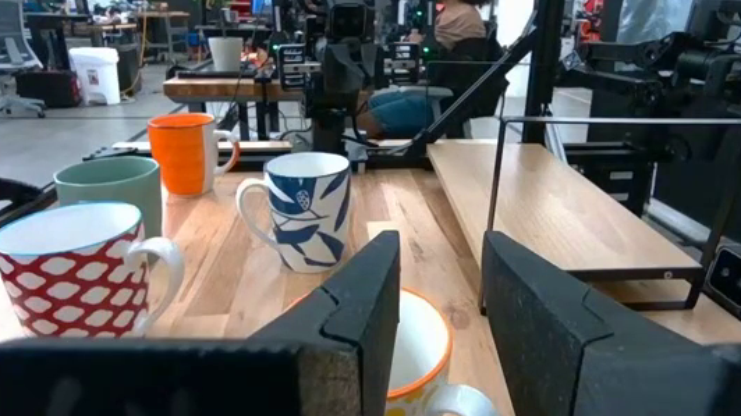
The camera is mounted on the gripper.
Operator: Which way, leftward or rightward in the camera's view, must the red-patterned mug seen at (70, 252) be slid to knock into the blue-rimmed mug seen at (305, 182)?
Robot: rightward
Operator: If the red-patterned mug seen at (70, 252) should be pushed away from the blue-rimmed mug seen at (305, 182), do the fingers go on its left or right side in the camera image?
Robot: right
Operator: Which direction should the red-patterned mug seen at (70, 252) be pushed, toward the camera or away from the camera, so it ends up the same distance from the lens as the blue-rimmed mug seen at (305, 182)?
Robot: away from the camera
